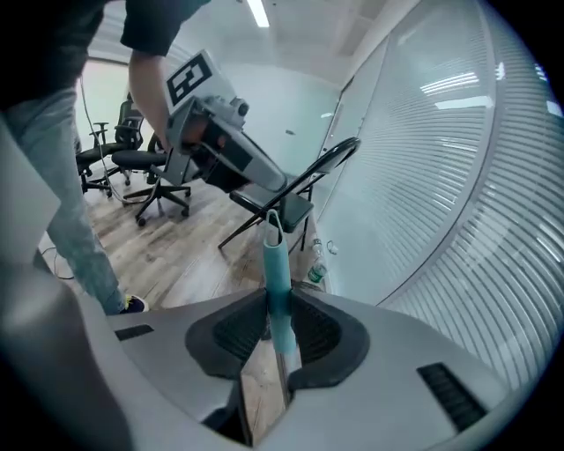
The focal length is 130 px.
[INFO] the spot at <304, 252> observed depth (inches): 41.4
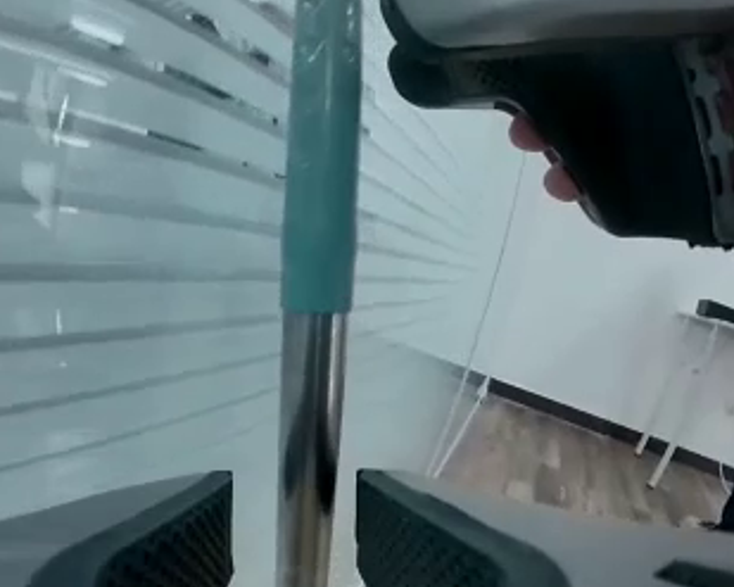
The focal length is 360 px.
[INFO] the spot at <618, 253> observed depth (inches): 66.8
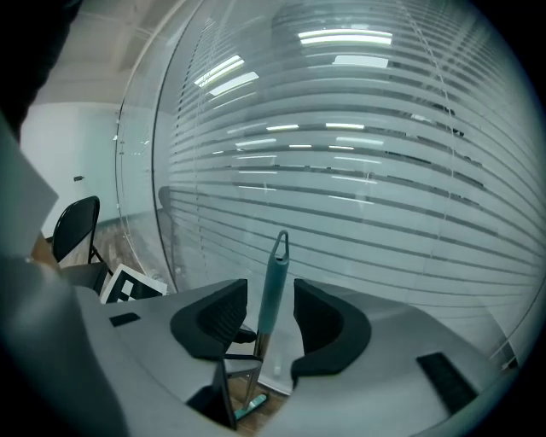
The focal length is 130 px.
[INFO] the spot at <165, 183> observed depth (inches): 11.4
